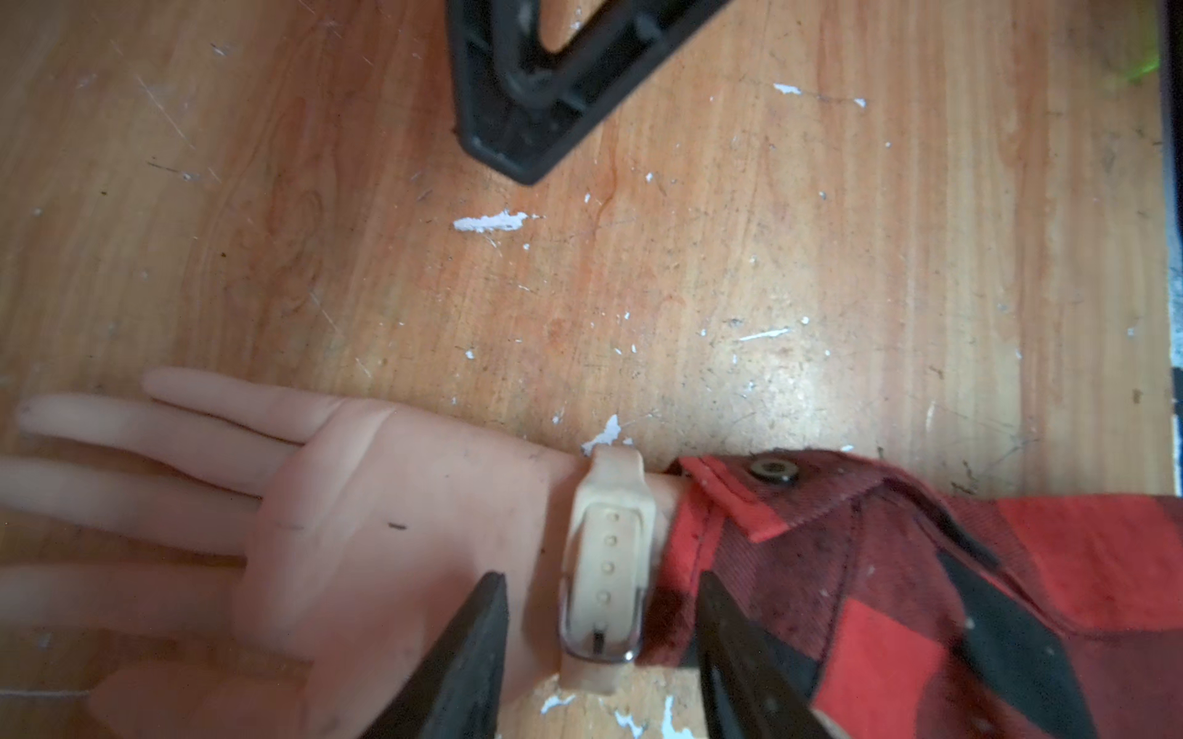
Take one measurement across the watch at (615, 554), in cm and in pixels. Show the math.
Physical size ≈ 2.2 cm
Edge pixels: (565, 549), (651, 559)
Size in pixels = √((651 - 565)² + (559 - 549)²) = 87 px
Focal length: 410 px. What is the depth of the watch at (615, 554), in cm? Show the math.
Depth = focal length × physical size / size in pixels = 410 × 2.2 / 87 = 10.4 cm
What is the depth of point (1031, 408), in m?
0.172
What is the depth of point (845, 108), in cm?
18.5
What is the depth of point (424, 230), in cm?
16.2
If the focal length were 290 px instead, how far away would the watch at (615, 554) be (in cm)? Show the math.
Depth = focal length × physical size / size in pixels = 290 × 2.2 / 87 = 7.3 cm
